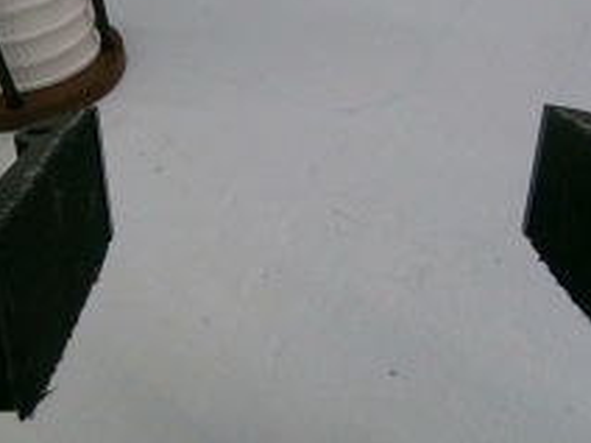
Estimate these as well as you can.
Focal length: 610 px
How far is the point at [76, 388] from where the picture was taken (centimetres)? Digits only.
19.8

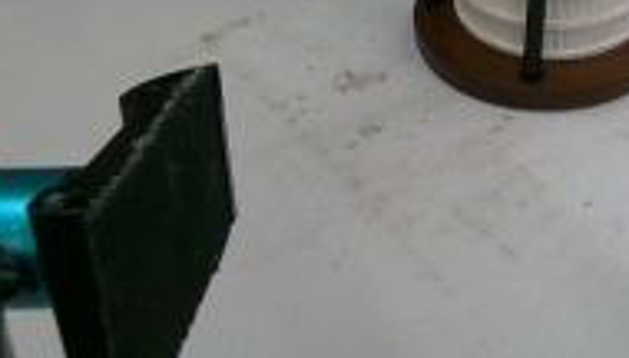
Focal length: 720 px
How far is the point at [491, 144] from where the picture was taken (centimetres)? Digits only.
25.2

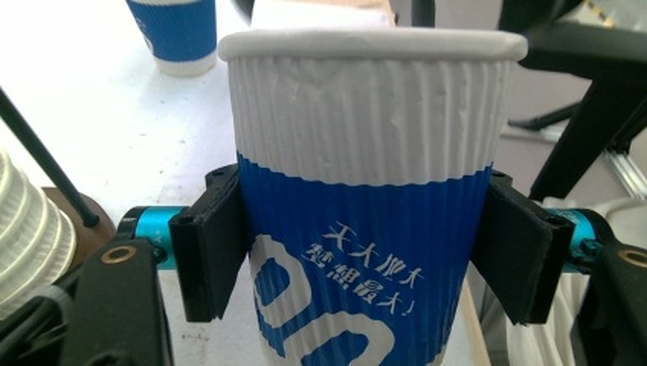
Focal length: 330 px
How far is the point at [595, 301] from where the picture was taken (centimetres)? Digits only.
6.7

